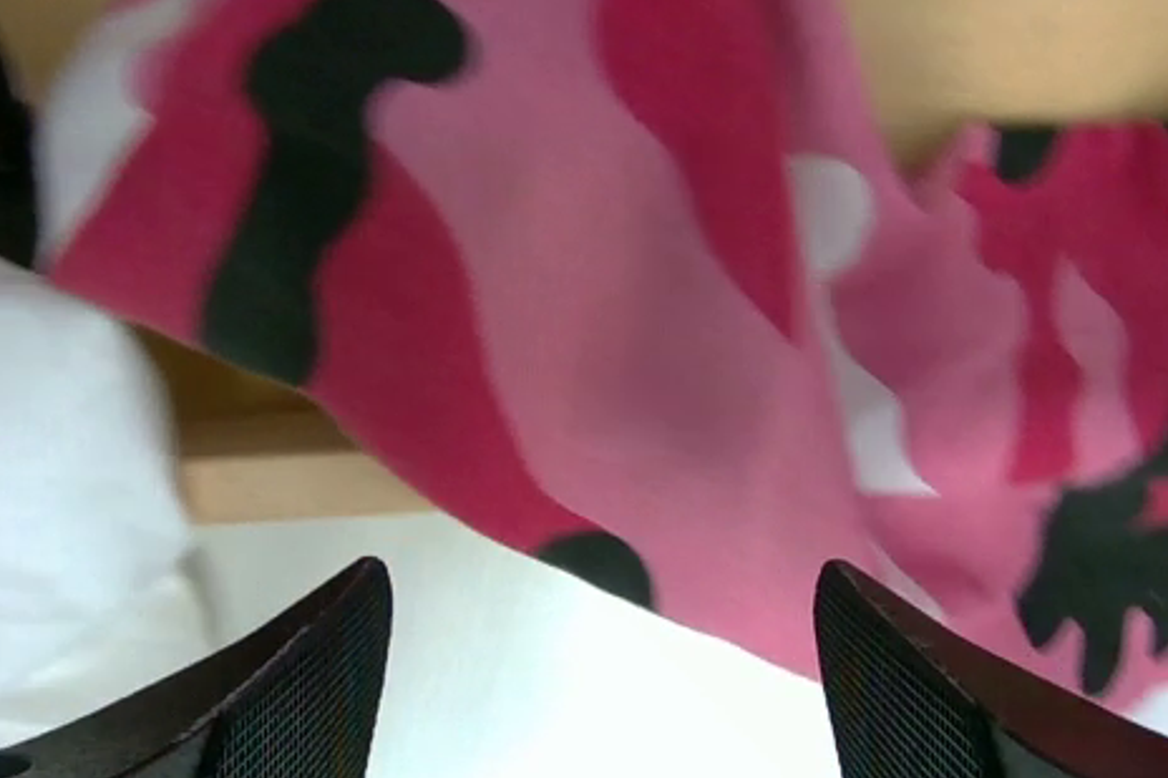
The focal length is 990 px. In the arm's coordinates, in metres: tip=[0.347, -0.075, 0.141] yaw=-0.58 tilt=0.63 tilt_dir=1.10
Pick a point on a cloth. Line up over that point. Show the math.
Cloth: at (645, 230)
Going straight down, the gripper lands at: (624, 480)
Offset right in the image ≈ 0.005 m
Offset up in the image ≈ 0.051 m
Image right, in the arm's axes = (cos(yaw), sin(yaw)) = (cos(-0.58), sin(-0.58)) = (0.836, -0.548)
Image up, in the arm's axes = (-sin(yaw), cos(yaw)) = (0.548, 0.836)
Move = offset right * image right + offset up * image up = 0.005 * (0.836, -0.548) + 0.051 * (0.548, 0.836) = (0.032, 0.040) m
New position = tip + move = (0.347, -0.075) + (0.032, 0.040) = (0.379, -0.035) m
Length of the move = sqrt(0.032^2 + 0.040^2) = 0.051 m
Lined up before moving (within 0.02 m)? 0.051 >= 0.02, so no
